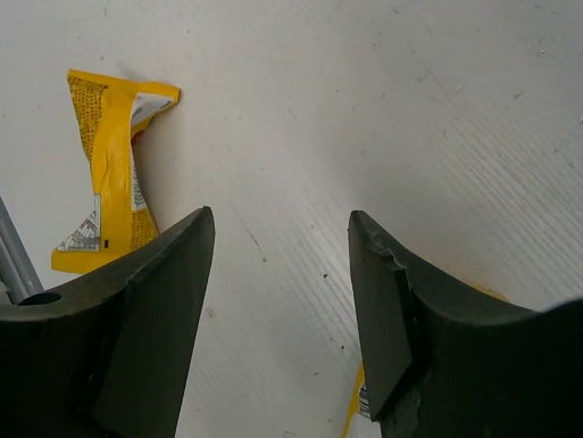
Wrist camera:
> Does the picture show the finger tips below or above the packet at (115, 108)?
In the picture, the finger tips are below the packet at (115, 108).
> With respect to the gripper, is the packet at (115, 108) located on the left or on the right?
To line up with the packet at (115, 108), the gripper must shift left.
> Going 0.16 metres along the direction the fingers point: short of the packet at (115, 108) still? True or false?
false
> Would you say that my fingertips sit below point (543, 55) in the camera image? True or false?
True.
